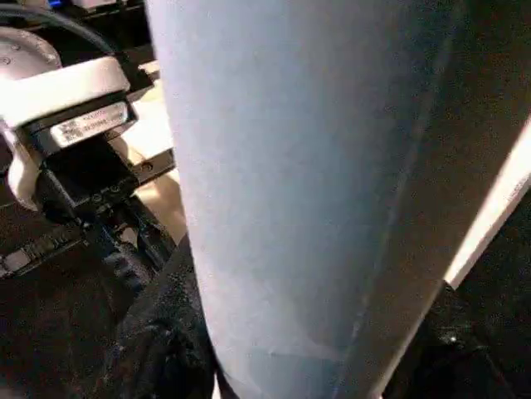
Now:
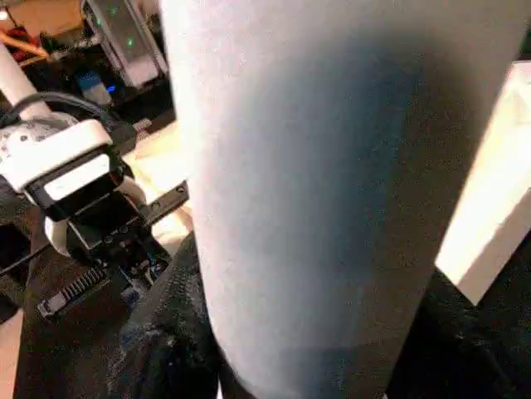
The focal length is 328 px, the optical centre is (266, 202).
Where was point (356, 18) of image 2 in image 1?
out of view
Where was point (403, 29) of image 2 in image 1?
out of view
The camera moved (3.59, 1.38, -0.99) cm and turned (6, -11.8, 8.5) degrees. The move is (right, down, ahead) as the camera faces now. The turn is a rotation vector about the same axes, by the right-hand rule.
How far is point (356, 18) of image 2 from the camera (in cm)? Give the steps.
Same point in image 1: out of view, so can't triangulate
Depth by eye ~ 3.7 cm
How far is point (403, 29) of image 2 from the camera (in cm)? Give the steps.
Same point in image 1: out of view, so can't triangulate
Depth by eye ~ 3.7 cm
